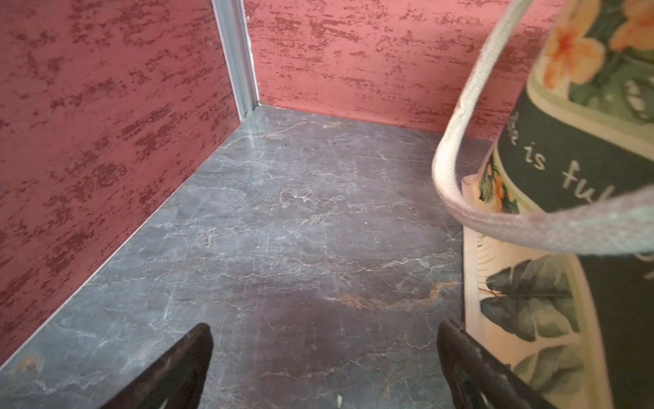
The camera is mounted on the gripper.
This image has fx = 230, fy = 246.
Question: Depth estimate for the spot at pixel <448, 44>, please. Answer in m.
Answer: About 0.334 metres.

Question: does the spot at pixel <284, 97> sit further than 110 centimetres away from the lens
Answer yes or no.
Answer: No

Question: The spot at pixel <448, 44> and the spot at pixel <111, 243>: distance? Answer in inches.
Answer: The distance is about 20.2 inches.

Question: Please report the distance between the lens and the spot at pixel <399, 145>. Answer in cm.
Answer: Maybe 36.2 centimetres.

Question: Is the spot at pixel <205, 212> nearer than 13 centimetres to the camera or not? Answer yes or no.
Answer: No

